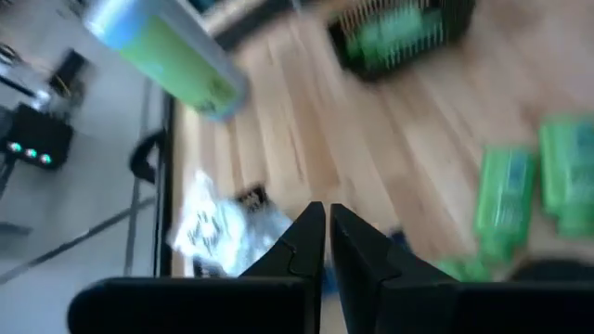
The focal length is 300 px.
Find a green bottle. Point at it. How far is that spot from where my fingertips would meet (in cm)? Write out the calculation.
Where the fingertips would meet: pixel (326, 222), depth ~ 11.0 cm
Green bottle: pixel (502, 217), depth ~ 23.9 cm
Forward = object depth - fingertip depth = 23.9 - 11.0 = 12.9 cm
Right of the fingertips ~ 15.3 cm
Down from the fingertips ~ 1.9 cm
Distance = sqrt(forward**2 + right**2 + down**2) = sqrt(12.9**2 + 15.3**2 + 1.9**2) = 20.1 cm
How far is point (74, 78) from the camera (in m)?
4.090
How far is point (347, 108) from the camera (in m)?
0.396
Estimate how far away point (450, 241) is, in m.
0.272
